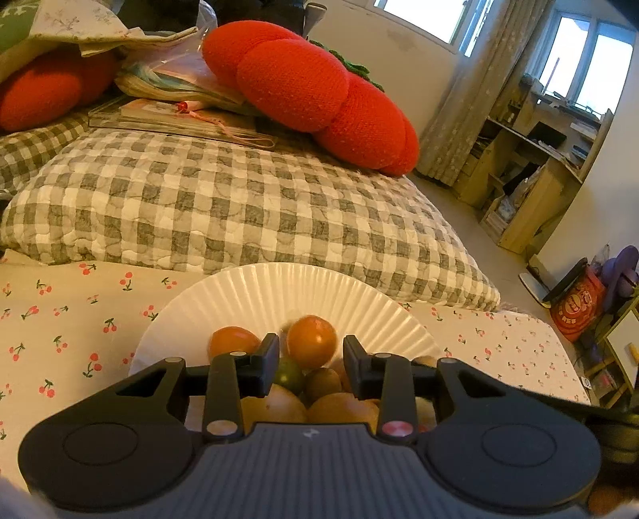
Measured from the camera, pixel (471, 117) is one hundred seventy-two centimetres away.
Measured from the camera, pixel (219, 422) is six centimetres away.
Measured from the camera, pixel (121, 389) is seven centimetres away.
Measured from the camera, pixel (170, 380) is eight centimetres away.
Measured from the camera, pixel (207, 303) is eighteen centimetres away.
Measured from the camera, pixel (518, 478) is four centimetres away.
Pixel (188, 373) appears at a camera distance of nine centimetres.
